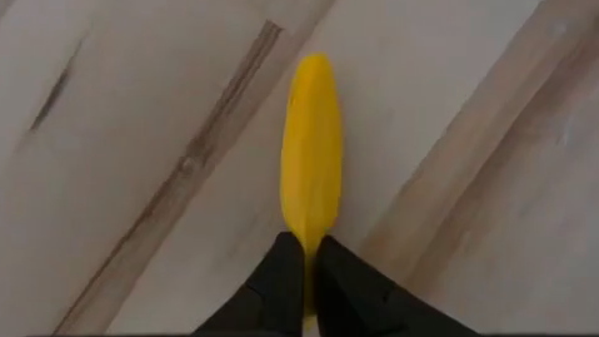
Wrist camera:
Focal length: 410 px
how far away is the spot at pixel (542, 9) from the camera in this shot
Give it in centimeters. 10.9 centimeters, roughly.
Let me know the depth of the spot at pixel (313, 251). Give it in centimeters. 9.7 centimeters, roughly.
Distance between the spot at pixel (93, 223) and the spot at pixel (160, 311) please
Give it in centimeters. roughly 3.1 centimeters
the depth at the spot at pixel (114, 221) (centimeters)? Roughly 10.9 centimeters from the viewpoint.
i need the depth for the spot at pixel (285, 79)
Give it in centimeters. Depth: 10.8 centimeters.
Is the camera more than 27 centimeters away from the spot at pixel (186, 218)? no
